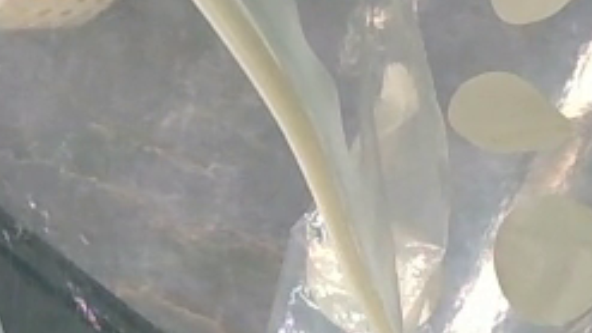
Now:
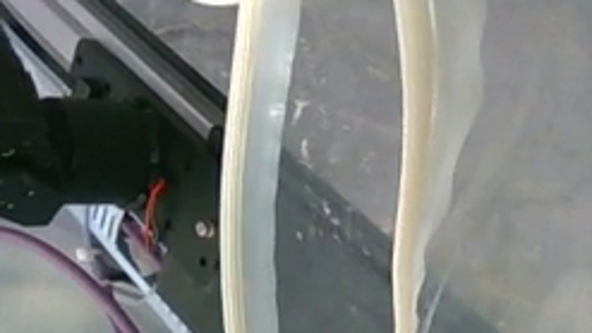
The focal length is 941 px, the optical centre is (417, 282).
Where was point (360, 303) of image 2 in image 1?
out of view
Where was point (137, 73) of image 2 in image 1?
out of view
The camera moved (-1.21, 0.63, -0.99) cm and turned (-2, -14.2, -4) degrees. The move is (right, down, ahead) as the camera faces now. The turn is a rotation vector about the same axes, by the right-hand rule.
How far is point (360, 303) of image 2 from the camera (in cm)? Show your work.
In image 1: out of view, so can't triangulate
Estimated depth ≈ 46.9 cm
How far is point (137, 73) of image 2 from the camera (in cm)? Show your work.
In image 1: out of view, so can't triangulate
Estimated depth ≈ 58.3 cm
